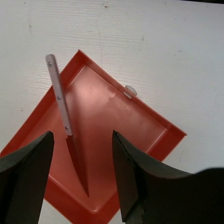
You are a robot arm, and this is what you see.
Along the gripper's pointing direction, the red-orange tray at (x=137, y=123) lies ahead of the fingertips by 10 centimeters.
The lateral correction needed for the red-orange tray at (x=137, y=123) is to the right.
